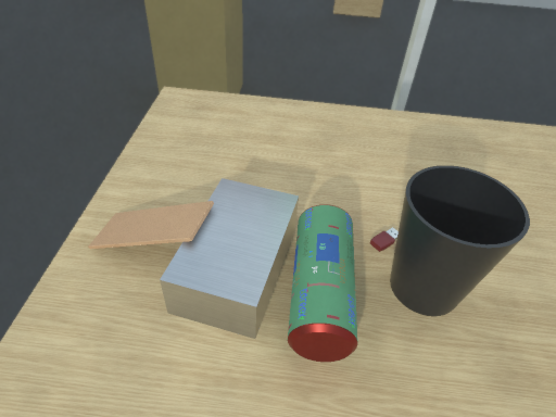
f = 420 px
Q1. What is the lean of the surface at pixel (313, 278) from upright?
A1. around 65°

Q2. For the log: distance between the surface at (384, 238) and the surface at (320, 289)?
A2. around 5.2 inches

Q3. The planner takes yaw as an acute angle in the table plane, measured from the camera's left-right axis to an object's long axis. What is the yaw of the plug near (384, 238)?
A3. around 38°

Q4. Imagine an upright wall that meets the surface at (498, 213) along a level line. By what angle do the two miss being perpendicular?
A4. around 83°

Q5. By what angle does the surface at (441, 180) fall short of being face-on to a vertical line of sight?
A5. around 83°

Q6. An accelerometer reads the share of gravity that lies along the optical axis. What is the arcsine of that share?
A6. around 44°

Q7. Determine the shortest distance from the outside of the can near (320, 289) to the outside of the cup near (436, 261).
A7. around 1.4 inches

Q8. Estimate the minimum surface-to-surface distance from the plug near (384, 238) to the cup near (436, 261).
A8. around 0.8 inches

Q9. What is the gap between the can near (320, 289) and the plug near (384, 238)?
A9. around 1.1 inches

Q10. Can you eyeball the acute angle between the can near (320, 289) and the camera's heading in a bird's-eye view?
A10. around 3°

